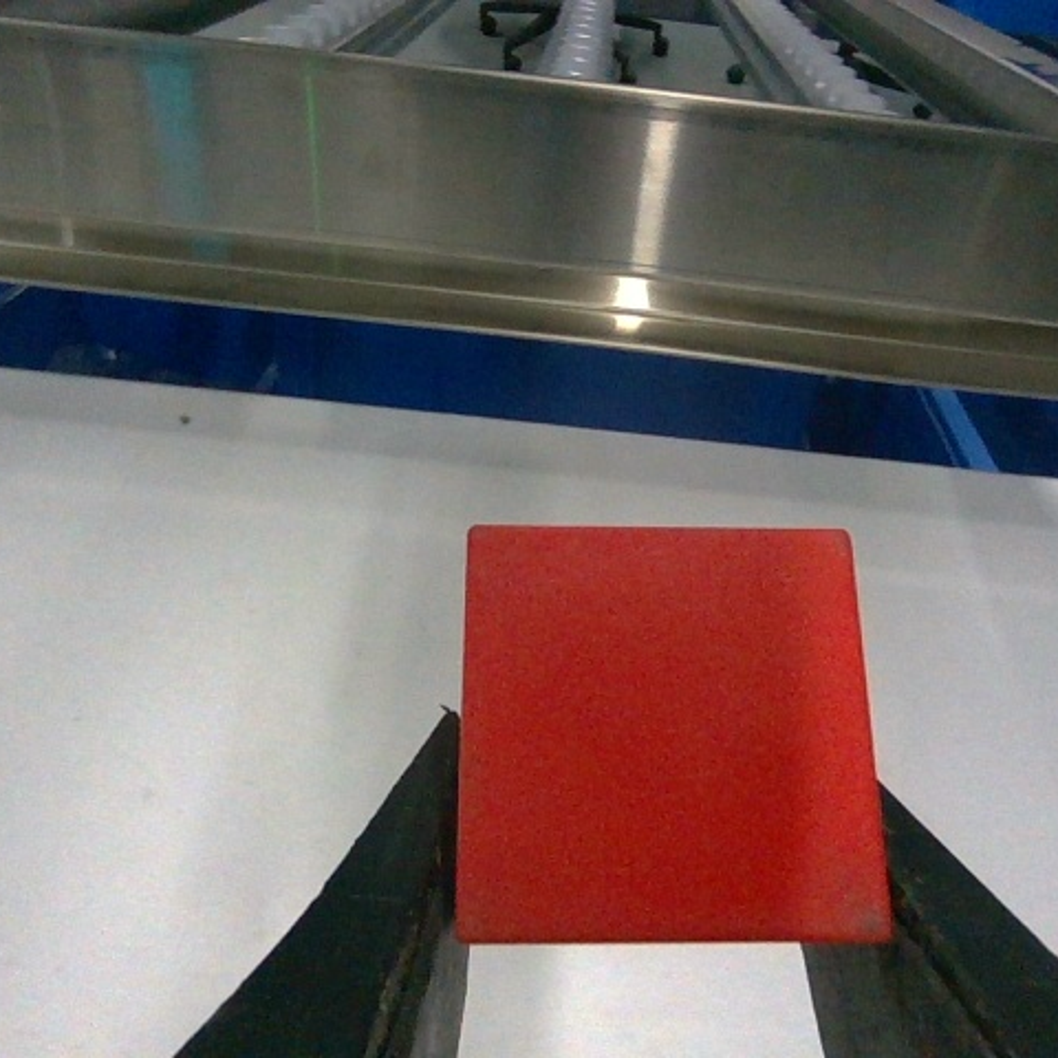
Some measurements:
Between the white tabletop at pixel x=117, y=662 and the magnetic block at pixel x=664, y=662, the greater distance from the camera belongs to the white tabletop.
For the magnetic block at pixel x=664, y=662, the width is 3.5 cm.
